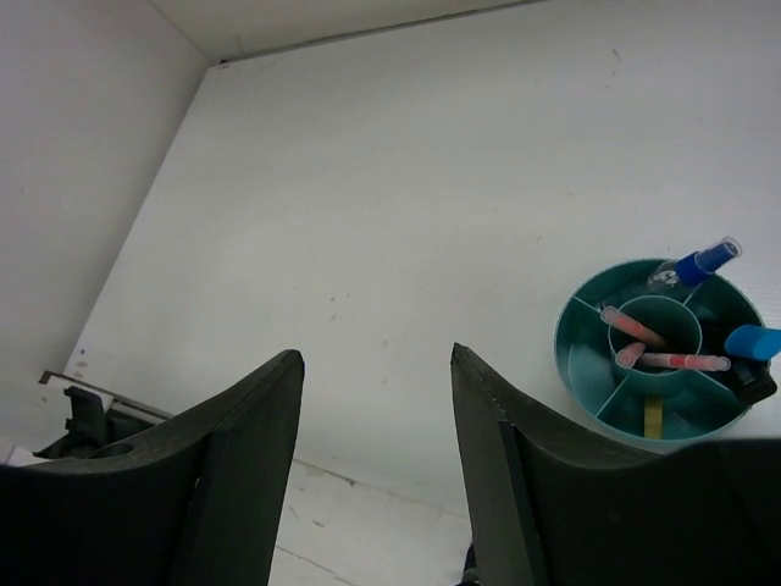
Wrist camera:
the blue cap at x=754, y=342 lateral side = right
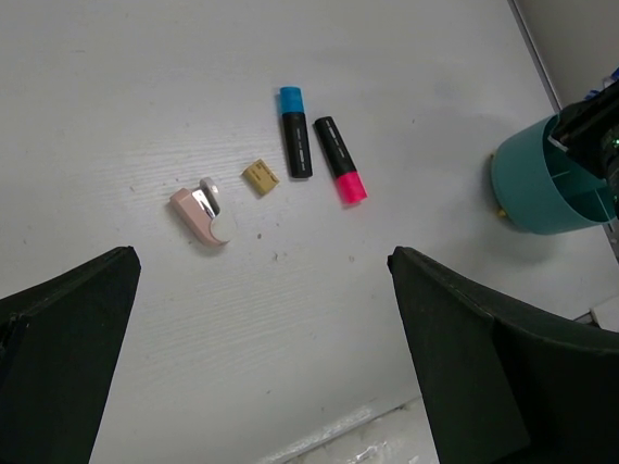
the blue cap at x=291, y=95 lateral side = right
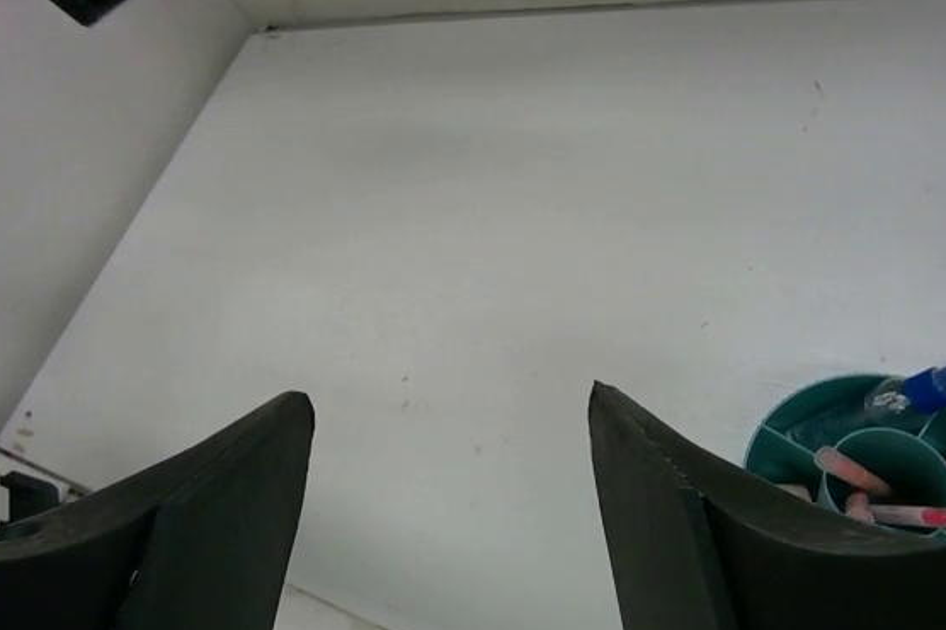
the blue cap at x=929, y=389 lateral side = right
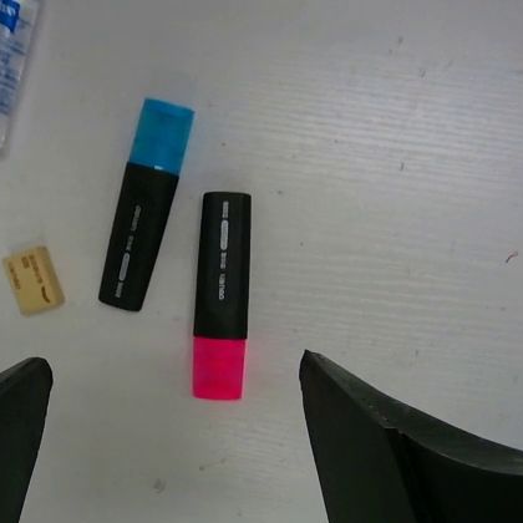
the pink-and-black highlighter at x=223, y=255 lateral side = right
